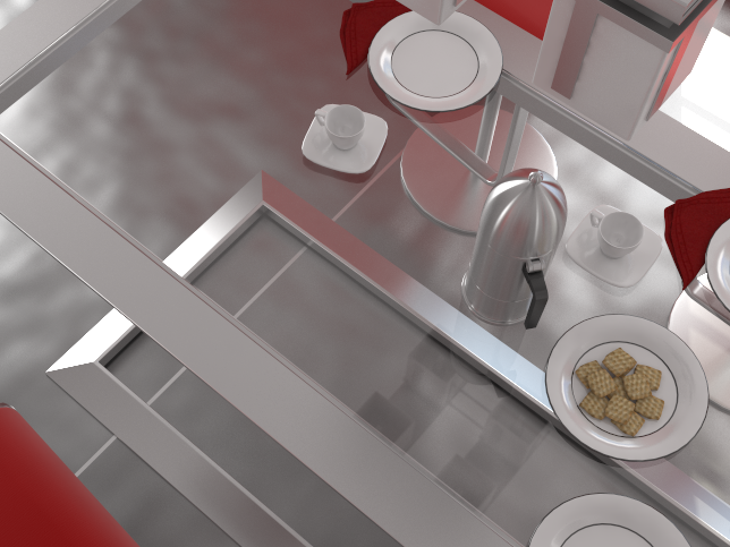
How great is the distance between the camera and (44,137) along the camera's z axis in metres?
1.57

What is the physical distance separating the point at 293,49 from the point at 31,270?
125 centimetres

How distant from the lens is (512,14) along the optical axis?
2.07 m

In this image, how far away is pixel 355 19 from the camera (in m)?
1.70

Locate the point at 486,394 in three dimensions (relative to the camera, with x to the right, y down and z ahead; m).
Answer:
(0.16, 0.17, 1.37)

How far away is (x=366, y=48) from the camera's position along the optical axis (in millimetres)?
1662

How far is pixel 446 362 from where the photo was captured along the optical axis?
1391 mm

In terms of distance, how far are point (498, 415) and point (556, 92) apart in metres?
0.59

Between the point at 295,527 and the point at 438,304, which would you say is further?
the point at 295,527

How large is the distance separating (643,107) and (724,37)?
7.96 feet

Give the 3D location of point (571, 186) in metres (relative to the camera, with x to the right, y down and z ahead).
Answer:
(0.31, -0.13, 1.54)

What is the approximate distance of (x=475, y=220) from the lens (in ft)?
4.95

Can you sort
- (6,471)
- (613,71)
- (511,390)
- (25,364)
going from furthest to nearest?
(25,364), (6,471), (511,390), (613,71)

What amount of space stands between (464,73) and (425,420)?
604mm

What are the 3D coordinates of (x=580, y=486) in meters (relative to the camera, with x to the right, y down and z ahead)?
(0.28, 0.28, 1.31)

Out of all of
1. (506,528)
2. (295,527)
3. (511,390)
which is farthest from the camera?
(295,527)

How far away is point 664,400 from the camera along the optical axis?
137cm

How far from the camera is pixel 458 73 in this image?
1.65m

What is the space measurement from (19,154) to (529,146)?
2.60 feet

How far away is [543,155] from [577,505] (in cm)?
56

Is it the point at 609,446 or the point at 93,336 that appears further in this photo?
the point at 93,336

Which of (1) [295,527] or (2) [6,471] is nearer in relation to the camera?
(2) [6,471]

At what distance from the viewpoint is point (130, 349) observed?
2.49 metres
